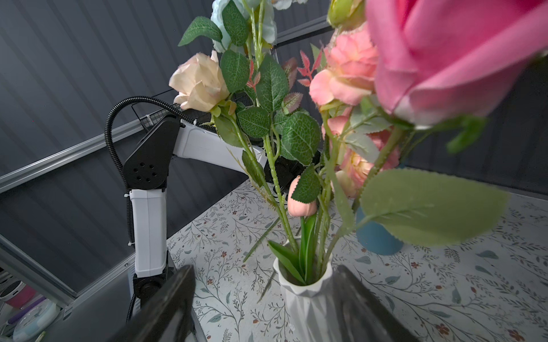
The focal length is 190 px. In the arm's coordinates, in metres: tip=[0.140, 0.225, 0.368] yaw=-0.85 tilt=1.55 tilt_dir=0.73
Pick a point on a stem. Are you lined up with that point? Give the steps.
Stem: at (379, 162)
Where the gripper would land if lowered vertically: below the image
Error right in the image: about 0.079 m
Error up in the image: about 0.043 m
Image right, in the arm's axes = (cos(yaw), sin(yaw)) = (cos(-0.85), sin(-0.85)) = (0.660, -0.751)
Image up, in the arm's axes = (-sin(yaw), cos(yaw)) = (0.751, 0.660)
Move = error right * image right + error up * image up = 0.079 * (0.660, -0.751) + 0.043 * (0.751, 0.660) = (0.084, -0.031) m
Goal = tip + move = (0.140, 0.225) + (0.084, -0.031) = (0.224, 0.194) m
Length of the move = sqrt(0.084^2 + (-0.031)^2) = 0.090 m
Lined up (within 0.02 m)? 0.090 >= 0.02, so no
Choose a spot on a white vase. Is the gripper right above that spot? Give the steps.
White vase: at (309, 301)
Where the gripper would land if lowered vertically: below the image
Error right in the image: about 0.012 m
Error up in the image: about 0.061 m
Image right, in the arm's axes = (cos(yaw), sin(yaw)) = (cos(-0.85), sin(-0.85)) = (0.660, -0.751)
Image up, in the arm's axes = (-sin(yaw), cos(yaw)) = (0.751, 0.660)
Move = error right * image right + error up * image up = 0.012 * (0.660, -0.751) + 0.061 * (0.751, 0.660) = (0.054, 0.031) m
Goal = tip + move = (0.140, 0.225) + (0.054, 0.031) = (0.194, 0.256) m
Length of the move = sqrt(0.054^2 + 0.031^2) = 0.062 m
Lined up (within 0.02 m)? 0.062 >= 0.02, so no
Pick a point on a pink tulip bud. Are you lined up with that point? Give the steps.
Pink tulip bud: at (299, 209)
Where the gripper would land if lowered vertically: below the image
Error right in the image: about 0.026 m
Error up in the image: about 0.101 m
Image right, in the arm's axes = (cos(yaw), sin(yaw)) = (cos(-0.85), sin(-0.85)) = (0.660, -0.751)
Image up, in the arm's axes = (-sin(yaw), cos(yaw)) = (0.751, 0.660)
Move = error right * image right + error up * image up = 0.026 * (0.660, -0.751) + 0.101 * (0.751, 0.660) = (0.093, 0.047) m
Goal = tip + move = (0.140, 0.225) + (0.093, 0.047) = (0.233, 0.272) m
Length of the move = sqrt(0.093^2 + 0.047^2) = 0.104 m
Lined up (within 0.02 m)? 0.104 >= 0.02, so no
